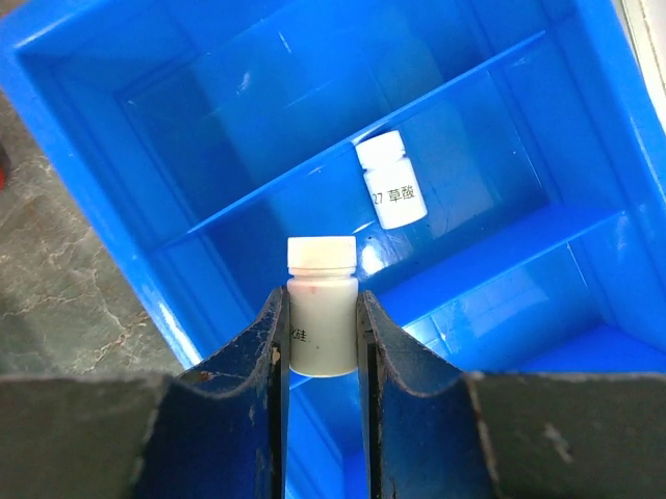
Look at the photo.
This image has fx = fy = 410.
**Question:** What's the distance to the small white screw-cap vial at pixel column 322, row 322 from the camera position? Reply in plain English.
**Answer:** In this image, the depth of the small white screw-cap vial at pixel column 322, row 322 is roughly 129 mm.

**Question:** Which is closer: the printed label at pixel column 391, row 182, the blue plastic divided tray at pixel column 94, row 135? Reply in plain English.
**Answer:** When the printed label at pixel column 391, row 182 and the blue plastic divided tray at pixel column 94, row 135 are compared by distance to the camera, the closer is the blue plastic divided tray.

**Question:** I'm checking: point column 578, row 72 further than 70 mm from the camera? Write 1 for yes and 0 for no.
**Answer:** 1

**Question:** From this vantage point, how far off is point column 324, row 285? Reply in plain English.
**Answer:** Point column 324, row 285 is at a depth of 129 mm.

